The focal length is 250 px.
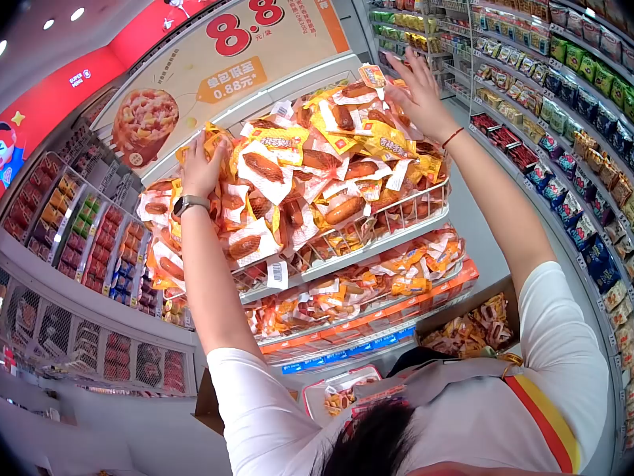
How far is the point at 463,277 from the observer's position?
759mm

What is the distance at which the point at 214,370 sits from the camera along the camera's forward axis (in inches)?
10.91

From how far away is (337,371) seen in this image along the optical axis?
4.349 feet

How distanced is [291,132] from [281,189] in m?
0.095

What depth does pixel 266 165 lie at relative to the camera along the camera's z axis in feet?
1.152

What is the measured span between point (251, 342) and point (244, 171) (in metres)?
0.267

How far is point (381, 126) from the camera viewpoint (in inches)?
13.64

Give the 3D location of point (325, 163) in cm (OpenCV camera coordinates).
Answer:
(1.2, -11.2, 35.6)

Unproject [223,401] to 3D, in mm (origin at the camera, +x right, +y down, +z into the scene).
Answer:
(-119, 205, 241)

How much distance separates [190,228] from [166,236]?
187mm

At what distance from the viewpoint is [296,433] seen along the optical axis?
219mm

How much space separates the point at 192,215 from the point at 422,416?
42.7 cm

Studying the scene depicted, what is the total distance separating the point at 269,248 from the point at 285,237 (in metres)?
0.033

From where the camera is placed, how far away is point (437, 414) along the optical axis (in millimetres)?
191

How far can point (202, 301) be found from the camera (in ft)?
1.060

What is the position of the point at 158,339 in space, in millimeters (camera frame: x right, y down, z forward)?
(-1322, 833, 1585)

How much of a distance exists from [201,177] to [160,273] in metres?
0.244

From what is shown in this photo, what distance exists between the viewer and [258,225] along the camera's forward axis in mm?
400
